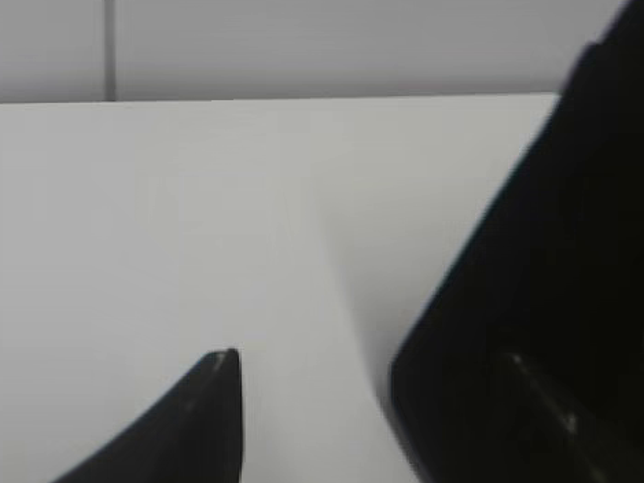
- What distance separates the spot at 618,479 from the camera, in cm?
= 7.8
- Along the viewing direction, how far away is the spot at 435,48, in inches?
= 18.5
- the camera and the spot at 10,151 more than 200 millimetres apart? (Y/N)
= Y
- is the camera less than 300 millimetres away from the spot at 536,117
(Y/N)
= N
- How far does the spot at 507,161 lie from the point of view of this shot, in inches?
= 16.1
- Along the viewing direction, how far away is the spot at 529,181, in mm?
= 203
